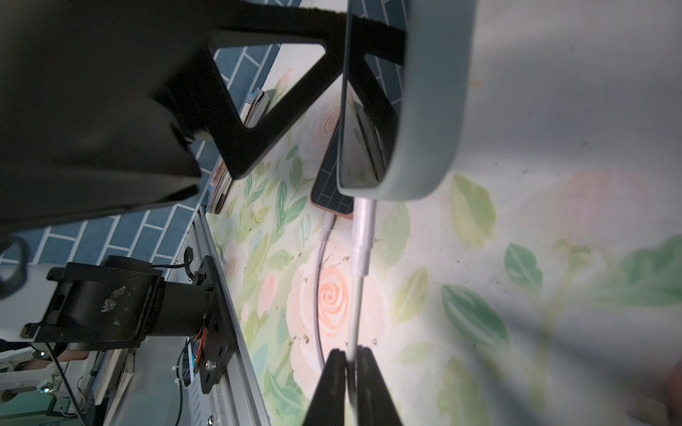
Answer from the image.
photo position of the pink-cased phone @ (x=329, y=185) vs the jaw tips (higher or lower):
Higher.
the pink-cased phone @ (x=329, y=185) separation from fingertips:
14.9 centimeters.
